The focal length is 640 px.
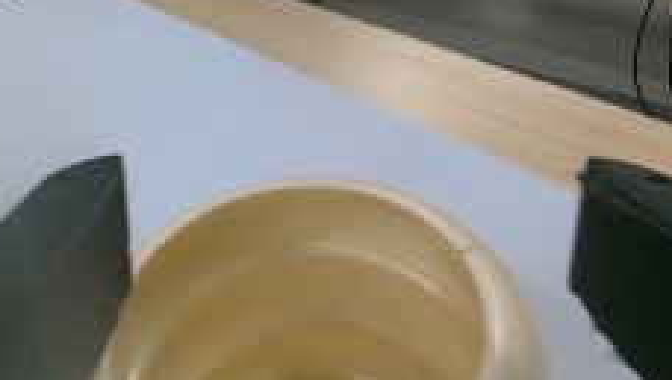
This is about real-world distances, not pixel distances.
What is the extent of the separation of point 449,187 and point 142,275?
7.34 inches

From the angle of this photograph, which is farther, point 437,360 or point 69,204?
point 437,360

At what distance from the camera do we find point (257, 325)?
0.633 feet

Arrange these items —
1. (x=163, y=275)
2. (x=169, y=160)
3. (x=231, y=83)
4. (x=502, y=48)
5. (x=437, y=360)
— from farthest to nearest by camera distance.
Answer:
(x=502, y=48), (x=231, y=83), (x=169, y=160), (x=437, y=360), (x=163, y=275)

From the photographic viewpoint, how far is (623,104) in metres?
1.446

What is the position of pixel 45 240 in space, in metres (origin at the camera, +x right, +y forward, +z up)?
(-0.034, 0.074, -0.006)

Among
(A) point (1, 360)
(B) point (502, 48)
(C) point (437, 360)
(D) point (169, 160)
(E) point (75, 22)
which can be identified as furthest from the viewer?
(B) point (502, 48)

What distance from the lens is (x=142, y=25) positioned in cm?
44.7

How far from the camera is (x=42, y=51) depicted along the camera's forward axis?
42.8 cm

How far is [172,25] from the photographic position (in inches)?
17.45

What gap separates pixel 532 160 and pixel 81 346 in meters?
0.301

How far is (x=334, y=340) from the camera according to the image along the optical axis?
8.09 inches

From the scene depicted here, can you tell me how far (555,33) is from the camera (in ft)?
5.358

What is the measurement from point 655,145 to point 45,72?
1.213 feet

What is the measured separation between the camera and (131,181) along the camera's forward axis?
0.322m

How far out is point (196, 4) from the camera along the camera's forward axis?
51.4cm

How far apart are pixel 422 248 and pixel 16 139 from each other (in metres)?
0.285

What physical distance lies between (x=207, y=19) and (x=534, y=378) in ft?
1.405

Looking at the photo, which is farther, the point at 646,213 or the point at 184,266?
the point at 184,266

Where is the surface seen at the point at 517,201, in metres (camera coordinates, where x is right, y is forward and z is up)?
(0.081, 0.296, -0.005)

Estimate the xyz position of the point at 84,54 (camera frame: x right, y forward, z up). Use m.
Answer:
(-0.172, 0.421, 0.092)

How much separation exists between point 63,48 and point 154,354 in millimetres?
336

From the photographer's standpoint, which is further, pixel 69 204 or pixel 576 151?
pixel 576 151
